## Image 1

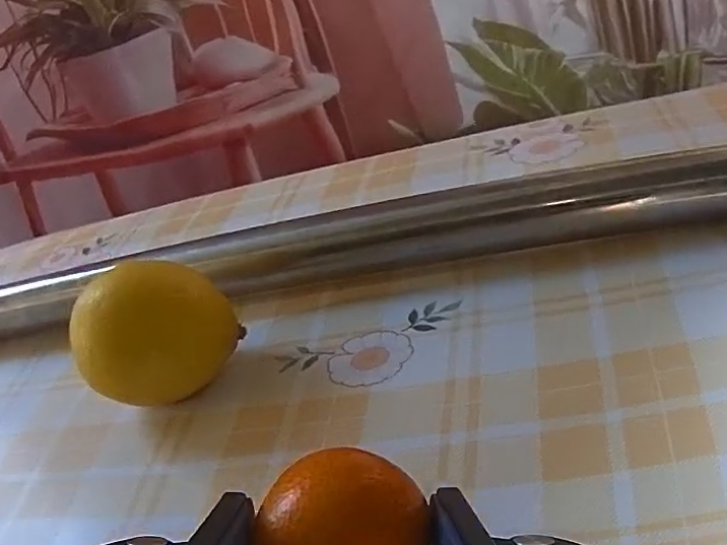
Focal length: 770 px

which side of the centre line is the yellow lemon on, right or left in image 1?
left
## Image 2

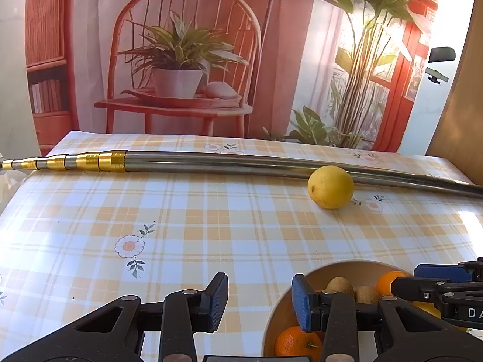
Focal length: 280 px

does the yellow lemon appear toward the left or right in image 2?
right
